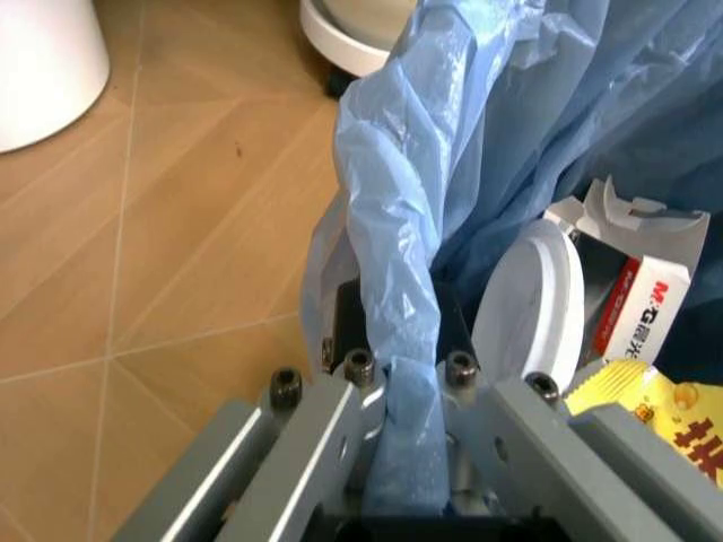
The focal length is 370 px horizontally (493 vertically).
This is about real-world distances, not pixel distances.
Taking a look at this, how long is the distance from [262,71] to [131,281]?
0.442m

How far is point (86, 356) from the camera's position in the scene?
47.4 centimetres

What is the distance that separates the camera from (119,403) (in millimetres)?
452

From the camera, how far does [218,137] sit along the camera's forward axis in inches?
26.80

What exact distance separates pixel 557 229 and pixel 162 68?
833 millimetres

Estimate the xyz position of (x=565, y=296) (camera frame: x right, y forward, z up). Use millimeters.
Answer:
(81, 141, -8)

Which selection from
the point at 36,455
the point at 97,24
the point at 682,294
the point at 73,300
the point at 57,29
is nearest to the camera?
the point at 682,294

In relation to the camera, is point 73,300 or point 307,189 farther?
point 307,189

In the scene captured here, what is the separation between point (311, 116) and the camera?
0.738 metres

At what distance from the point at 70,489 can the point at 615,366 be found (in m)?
0.525

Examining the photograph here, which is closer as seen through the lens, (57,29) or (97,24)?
(57,29)

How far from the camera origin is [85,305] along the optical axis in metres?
0.504

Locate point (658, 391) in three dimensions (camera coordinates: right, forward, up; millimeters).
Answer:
(115, 139, -35)

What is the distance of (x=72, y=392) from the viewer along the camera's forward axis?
1.484 ft

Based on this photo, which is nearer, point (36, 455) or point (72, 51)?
point (36, 455)

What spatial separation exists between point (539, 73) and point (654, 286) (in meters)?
0.084

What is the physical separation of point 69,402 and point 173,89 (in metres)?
0.486

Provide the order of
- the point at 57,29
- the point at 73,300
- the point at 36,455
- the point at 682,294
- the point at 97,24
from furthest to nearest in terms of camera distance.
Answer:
the point at 97,24, the point at 57,29, the point at 73,300, the point at 36,455, the point at 682,294

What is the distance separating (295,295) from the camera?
53.5cm

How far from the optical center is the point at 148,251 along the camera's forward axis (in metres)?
0.555

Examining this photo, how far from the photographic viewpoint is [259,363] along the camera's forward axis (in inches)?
19.44

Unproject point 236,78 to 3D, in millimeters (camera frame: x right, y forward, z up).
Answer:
(-256, 768, 304)

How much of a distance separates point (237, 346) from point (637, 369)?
0.456 meters
